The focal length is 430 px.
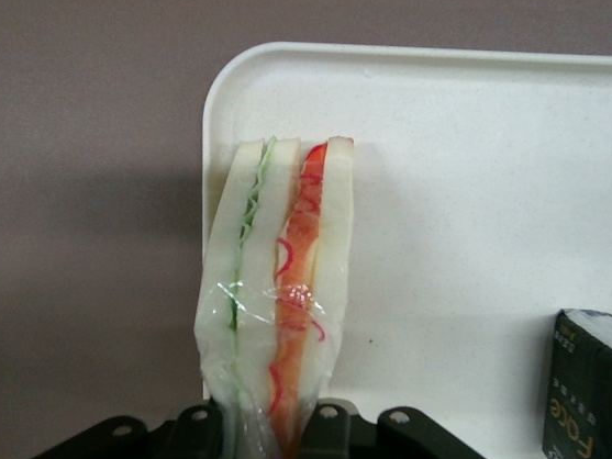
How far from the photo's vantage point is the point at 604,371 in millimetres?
151

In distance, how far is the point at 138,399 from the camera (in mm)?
232

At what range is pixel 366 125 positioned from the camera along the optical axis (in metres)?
0.199

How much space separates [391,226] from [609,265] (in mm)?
105

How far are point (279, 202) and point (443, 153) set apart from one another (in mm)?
85

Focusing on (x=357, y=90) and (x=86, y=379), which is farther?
(x=86, y=379)

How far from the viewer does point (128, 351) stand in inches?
8.97

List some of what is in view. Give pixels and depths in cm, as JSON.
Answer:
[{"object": "wrapped sandwich", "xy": [281, 302], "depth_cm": 13.5}]

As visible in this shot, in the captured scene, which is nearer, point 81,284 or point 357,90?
point 357,90

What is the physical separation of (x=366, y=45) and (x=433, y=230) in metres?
0.091

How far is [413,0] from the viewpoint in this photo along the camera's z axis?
0.622 ft

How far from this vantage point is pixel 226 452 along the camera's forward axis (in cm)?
11.7

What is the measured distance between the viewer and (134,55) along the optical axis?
0.205 metres

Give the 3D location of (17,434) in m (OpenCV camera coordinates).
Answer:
(-0.162, 0.115, 0.242)

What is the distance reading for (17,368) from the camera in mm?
236

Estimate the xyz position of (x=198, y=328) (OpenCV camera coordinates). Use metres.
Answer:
(-0.034, 0.031, 0.135)

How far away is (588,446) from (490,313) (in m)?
0.066

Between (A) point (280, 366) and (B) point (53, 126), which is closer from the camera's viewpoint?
(A) point (280, 366)
